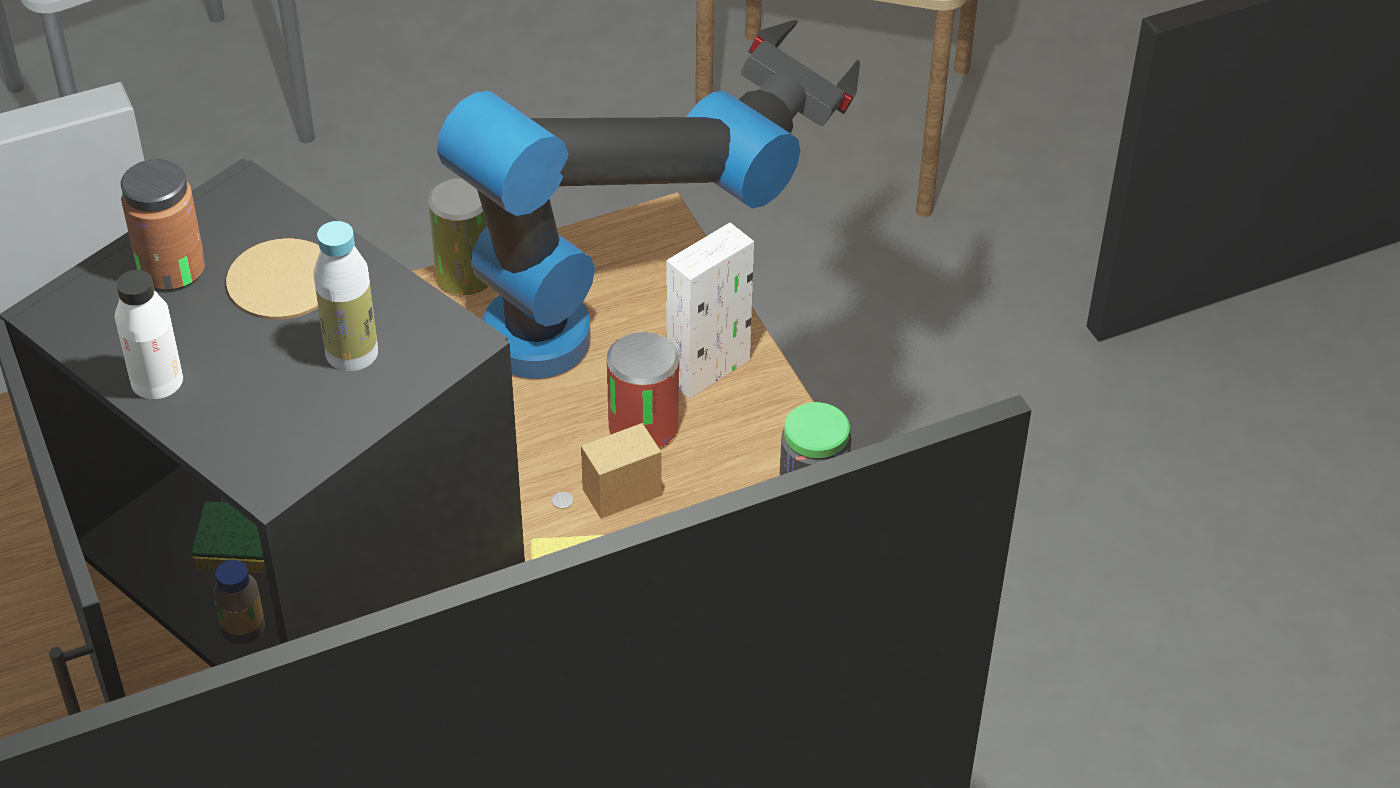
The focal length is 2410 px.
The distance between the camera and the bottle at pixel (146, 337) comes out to 2.05 metres.
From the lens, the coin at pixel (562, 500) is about 2.47 metres away.
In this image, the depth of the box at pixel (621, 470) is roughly 2.41 metres.
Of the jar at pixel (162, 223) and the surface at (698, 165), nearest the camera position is the jar at pixel (162, 223).
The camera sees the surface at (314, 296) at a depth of 2.19 metres.
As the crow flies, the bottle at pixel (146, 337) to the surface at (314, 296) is 0.19 metres.
